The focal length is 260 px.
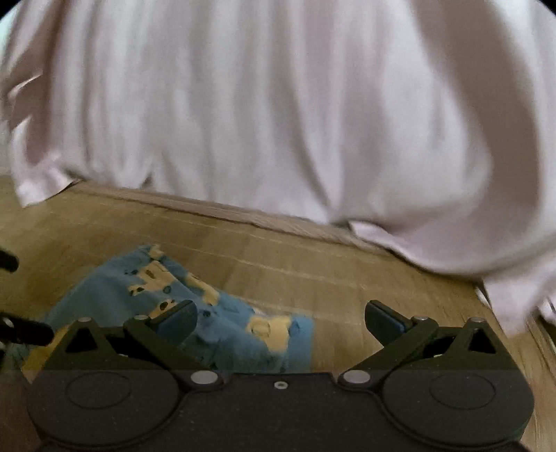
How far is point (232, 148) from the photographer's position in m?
0.422

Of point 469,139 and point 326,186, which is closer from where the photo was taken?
point 469,139

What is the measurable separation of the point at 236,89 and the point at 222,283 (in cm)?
30.4

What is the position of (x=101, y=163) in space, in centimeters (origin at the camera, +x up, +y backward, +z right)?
(17.6, -46.5, -41.7)

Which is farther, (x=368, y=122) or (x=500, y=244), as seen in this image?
(x=368, y=122)

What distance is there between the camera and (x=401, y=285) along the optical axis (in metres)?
0.343

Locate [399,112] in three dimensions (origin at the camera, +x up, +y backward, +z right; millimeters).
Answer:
(185, -319, 165)

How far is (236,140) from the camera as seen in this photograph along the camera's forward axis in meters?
0.413

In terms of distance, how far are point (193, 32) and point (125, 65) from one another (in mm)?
187

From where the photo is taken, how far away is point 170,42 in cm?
32.4

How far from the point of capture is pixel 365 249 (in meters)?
0.410

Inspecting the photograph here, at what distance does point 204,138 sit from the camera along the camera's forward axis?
0.414 meters

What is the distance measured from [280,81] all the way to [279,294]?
1.038 feet

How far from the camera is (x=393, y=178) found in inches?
14.12

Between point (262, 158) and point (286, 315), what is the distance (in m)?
0.272

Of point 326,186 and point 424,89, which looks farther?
point 326,186

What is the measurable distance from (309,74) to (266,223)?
252 millimetres

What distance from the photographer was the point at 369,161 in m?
0.370

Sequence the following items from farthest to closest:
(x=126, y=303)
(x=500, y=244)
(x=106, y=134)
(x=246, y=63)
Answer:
(x=106, y=134) → (x=246, y=63) → (x=500, y=244) → (x=126, y=303)

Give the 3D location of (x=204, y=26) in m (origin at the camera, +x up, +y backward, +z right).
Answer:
(0.354, -0.305, -0.134)

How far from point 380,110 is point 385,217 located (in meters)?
0.169

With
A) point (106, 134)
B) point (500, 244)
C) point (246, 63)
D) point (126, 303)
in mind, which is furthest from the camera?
point (106, 134)

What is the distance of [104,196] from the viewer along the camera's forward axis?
0.435m
